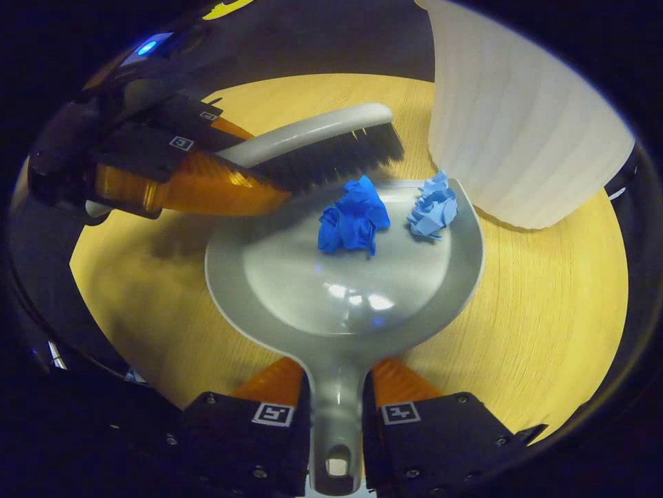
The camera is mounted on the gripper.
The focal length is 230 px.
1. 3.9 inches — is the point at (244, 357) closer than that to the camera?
Nope
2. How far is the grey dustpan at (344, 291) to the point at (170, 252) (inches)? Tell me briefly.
Estimated: 8.7 inches.
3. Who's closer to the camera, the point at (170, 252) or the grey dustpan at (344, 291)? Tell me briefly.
The grey dustpan at (344, 291) is nearer the lens.
